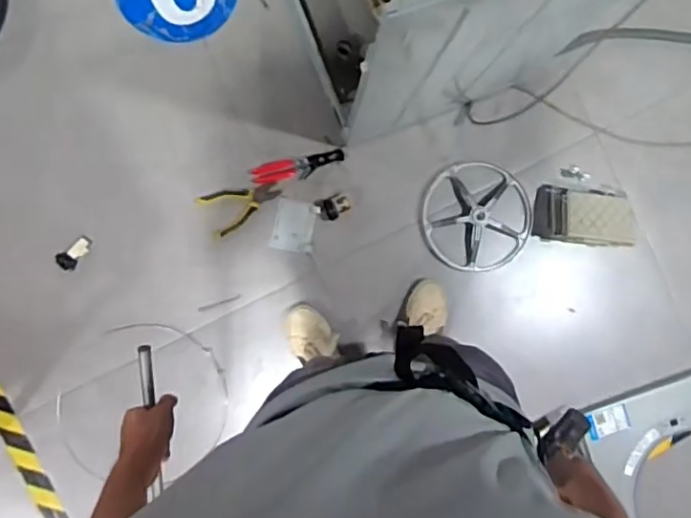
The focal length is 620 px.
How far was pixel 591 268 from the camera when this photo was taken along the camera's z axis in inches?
59.56

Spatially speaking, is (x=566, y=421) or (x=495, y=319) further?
(x=495, y=319)

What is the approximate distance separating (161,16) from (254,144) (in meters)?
0.359

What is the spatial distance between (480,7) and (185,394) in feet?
3.524

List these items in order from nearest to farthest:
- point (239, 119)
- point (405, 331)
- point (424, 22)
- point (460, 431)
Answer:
point (460, 431) < point (405, 331) < point (424, 22) < point (239, 119)

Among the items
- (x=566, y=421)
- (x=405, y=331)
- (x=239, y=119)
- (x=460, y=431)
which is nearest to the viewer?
(x=460, y=431)

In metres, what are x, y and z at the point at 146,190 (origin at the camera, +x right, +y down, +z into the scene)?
(-0.460, -0.158, 1.479)

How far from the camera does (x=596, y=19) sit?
1314 mm

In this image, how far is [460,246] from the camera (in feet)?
4.852

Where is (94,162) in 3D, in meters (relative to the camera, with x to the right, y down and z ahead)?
(-0.572, -0.219, 1.462)

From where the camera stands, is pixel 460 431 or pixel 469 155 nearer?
pixel 460 431

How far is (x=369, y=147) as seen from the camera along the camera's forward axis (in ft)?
4.850

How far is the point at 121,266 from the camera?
4.800 ft

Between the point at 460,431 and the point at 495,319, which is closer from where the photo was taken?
the point at 460,431

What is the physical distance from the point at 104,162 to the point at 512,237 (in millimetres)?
966

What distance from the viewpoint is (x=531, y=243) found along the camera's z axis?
148.7 cm

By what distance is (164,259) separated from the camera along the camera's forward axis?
1.473m

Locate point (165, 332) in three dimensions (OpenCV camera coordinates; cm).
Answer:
(-41.2, 16.8, 146.5)

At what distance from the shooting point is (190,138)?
1484 mm

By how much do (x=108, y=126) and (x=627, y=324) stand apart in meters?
1.343

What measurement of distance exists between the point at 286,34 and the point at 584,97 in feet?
2.369

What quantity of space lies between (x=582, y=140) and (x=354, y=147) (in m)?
0.563

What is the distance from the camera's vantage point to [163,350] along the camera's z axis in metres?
1.452
